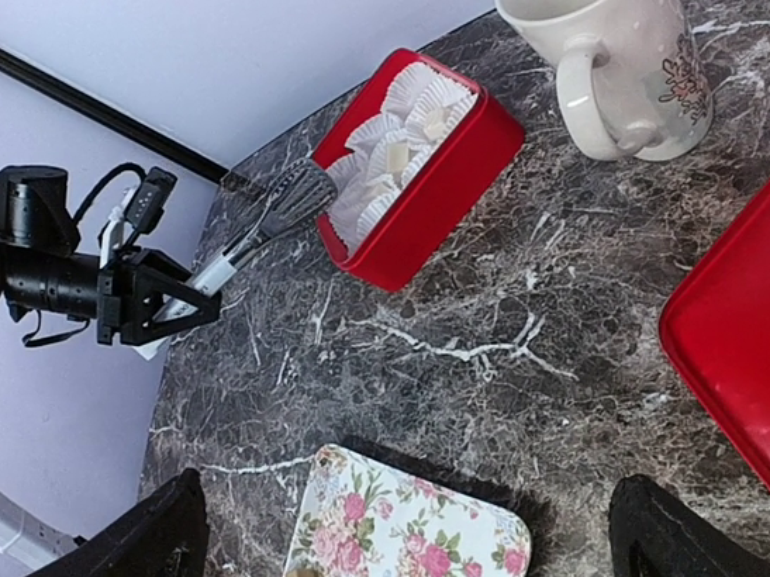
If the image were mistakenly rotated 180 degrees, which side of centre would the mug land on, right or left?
left
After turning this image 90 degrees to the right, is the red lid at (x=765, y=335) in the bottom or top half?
bottom
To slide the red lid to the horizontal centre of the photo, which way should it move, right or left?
left
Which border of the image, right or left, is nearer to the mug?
right
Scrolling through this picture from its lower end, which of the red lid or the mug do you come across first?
the red lid
